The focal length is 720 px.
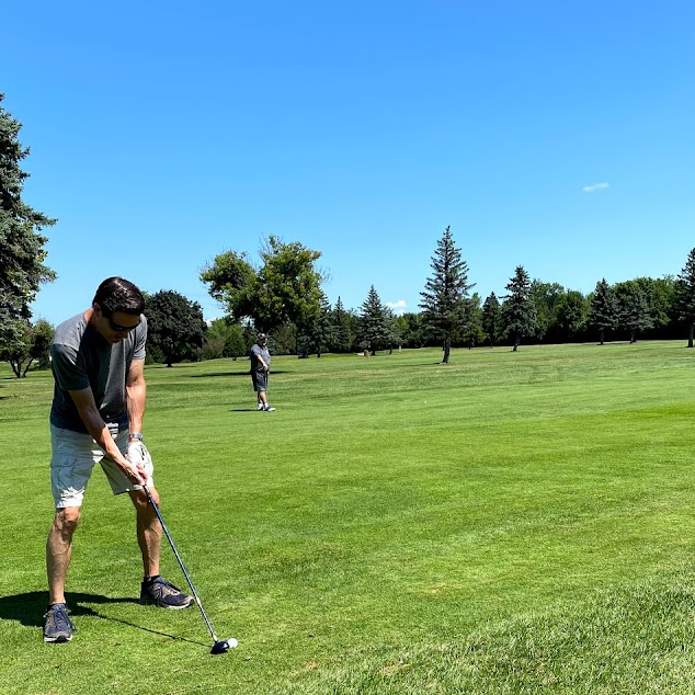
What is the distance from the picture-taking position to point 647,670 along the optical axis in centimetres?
365

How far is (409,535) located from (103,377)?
3.21 m

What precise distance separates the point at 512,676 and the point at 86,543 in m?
4.62

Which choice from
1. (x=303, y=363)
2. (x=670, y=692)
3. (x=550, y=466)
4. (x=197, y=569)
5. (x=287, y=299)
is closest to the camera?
(x=670, y=692)

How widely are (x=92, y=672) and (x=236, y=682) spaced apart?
0.85m

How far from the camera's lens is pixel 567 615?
4415mm

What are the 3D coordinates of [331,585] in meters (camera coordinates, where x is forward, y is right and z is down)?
(5.21, -0.12, 1.76)

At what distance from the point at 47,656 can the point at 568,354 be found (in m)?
67.2

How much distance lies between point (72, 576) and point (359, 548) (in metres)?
2.37

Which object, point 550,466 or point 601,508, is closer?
point 601,508

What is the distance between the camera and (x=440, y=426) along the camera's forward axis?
51.5 feet

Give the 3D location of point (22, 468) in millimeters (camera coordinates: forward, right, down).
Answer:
(11562, -5245, 1962)

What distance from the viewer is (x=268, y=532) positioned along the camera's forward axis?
6.88 meters

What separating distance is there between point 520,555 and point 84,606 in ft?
11.1

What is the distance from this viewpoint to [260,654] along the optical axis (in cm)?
403

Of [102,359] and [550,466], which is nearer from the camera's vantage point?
[102,359]

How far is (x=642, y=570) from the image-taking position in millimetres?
5287

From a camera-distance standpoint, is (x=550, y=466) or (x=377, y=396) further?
(x=377, y=396)

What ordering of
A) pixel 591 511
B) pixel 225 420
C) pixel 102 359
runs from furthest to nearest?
pixel 225 420
pixel 591 511
pixel 102 359

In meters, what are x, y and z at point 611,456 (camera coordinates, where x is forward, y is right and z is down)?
(10.68, 3.98, 1.65)

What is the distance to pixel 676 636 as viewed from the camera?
405 centimetres

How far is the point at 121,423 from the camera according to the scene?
16.9 feet

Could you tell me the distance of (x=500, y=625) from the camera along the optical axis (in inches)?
169
